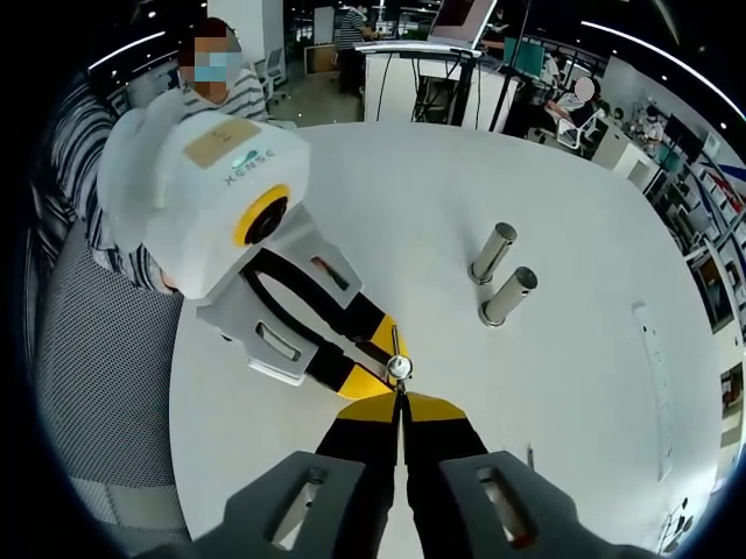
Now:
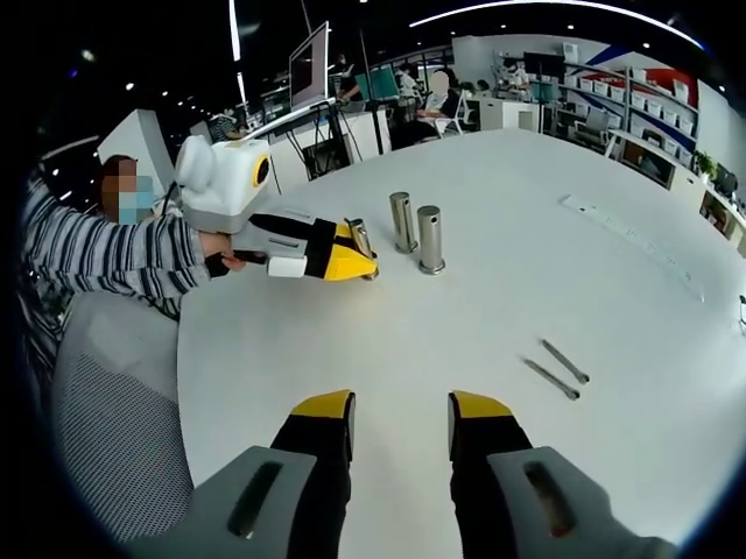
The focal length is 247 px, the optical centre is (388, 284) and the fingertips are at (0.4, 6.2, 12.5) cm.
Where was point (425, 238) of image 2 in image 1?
[505, 293]
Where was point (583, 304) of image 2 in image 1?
[580, 433]
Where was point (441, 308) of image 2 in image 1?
[474, 370]
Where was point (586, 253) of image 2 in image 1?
[618, 383]
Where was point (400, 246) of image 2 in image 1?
[474, 271]
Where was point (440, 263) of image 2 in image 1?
[500, 320]
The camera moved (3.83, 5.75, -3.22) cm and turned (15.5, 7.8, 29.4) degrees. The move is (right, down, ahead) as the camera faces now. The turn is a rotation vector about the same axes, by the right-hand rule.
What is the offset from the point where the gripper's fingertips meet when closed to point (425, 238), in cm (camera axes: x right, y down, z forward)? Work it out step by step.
In image 1: (505, 293)
Lens distortion: small
Without the rotation = (505, 293) rotated by (-15.5, -7.8, -29.4) degrees = (475, 307)
Disparity in y = 307 − 238 = 69 px
Pixels from centre = 307 − 284 = 23 px
Depth = (focal length × move down − pixels from centre × move ahead) / disparity = (247 × 5.75 − 23 × (-3.22)) / 69 = (1420.25 − (-74.06)) / 69 = 1494.31 / 69 = 21.7 cm
Right of the camera = (x − centre x) × depth / focal length = (425 − 388) × 21.7 / 247 = 3.3 cm
Down from the camera = (y − centre y) × depth / focal length = (238 − 284) × 21.7 / 247 = -4.0 cm
Offset = (right, down, depth) − fingertips = (3.3, -4.0, 21.7) − (0.4, 6.2, 12.5) = (2.9, -10.2, 9.2) cm
Between the fingers? no
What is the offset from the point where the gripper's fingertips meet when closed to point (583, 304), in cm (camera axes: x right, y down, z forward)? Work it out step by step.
In image 1: (580, 433)
Lens distortion: too large to triangulate
Depth ≈ 17.6 cm
Right of the camera ≈ 18.1 cm
Down from the camera ≈ 1.9 cm
Offset = (right, down, depth) − fingertips = (18.1, 1.9, 17.6) − (0.4, 6.2, 12.5) = (17.7, -4.3, 5.1) cm
Between the fingers? no
